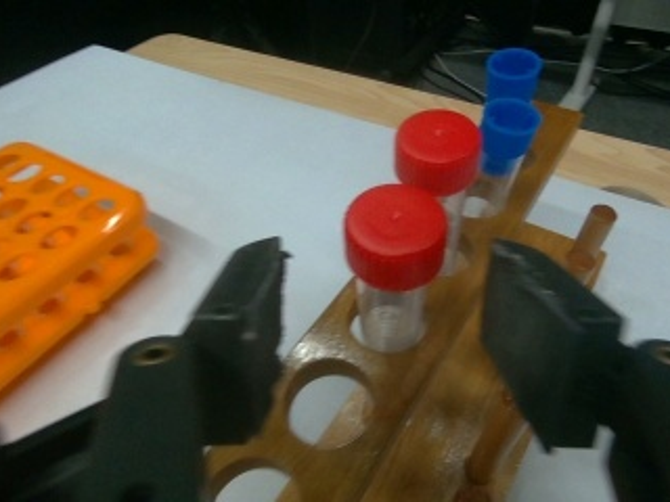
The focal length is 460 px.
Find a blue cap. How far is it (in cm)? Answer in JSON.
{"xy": [514, 120], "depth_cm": 13.2}
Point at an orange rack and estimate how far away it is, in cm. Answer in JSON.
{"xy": [26, 239], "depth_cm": 21.9}
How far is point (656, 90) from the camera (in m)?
1.525
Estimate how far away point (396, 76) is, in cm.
159.7
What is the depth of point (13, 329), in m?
0.211
